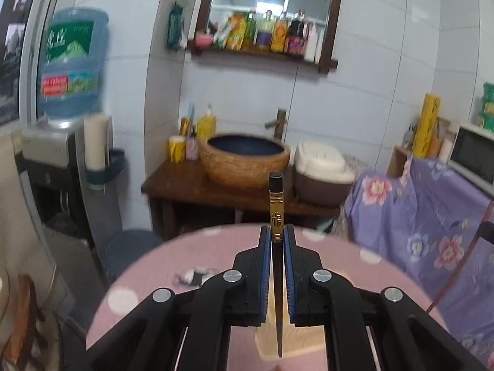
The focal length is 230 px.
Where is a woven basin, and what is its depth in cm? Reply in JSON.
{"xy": [244, 160], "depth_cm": 80.1}
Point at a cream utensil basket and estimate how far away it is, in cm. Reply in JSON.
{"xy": [295, 342], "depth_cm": 29.1}
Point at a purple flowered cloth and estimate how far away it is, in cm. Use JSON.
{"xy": [426, 222], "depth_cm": 91.5}
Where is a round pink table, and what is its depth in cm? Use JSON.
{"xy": [146, 281], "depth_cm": 40.3}
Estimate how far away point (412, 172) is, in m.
1.085
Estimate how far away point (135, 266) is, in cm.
42.8
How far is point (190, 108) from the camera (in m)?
1.098
